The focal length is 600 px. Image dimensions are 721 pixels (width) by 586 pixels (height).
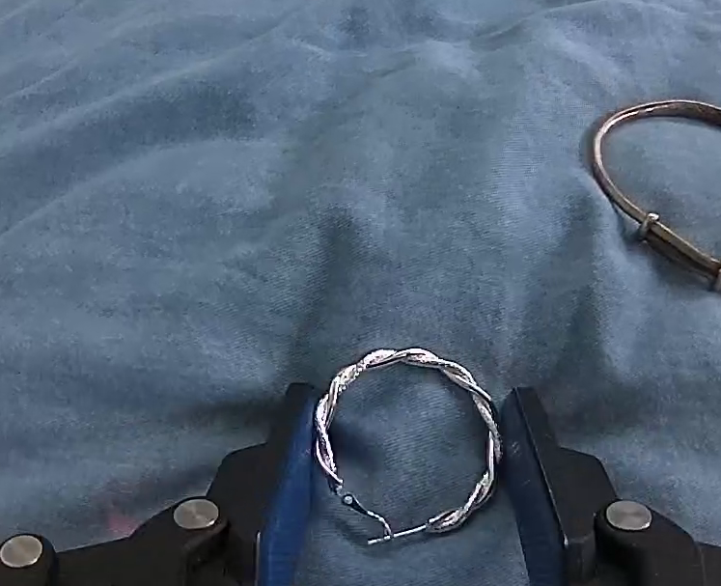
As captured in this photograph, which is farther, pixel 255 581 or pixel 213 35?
pixel 213 35

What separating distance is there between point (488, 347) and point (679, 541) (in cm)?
6.0

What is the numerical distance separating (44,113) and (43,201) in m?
0.037

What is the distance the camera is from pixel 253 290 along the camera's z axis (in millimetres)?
128

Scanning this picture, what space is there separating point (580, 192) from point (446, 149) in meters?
0.036

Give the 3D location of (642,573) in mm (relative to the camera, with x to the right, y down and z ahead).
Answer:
(35, 37, 64)

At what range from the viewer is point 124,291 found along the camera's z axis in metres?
0.128

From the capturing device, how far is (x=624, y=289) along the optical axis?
12.6 centimetres

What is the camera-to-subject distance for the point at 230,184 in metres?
0.143

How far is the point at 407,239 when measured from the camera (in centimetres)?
13.3

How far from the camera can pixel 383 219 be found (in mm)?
136

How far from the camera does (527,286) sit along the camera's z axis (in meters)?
0.127

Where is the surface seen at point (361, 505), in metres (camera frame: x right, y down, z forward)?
(0.000, 0.040, 0.107)

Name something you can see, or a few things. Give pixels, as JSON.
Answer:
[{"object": "twisted silver hoop earring", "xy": [411, 442]}]

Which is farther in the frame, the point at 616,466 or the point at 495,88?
the point at 495,88

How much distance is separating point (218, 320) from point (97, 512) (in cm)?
4.8

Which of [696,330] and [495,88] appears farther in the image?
[495,88]

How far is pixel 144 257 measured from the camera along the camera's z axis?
13.2cm
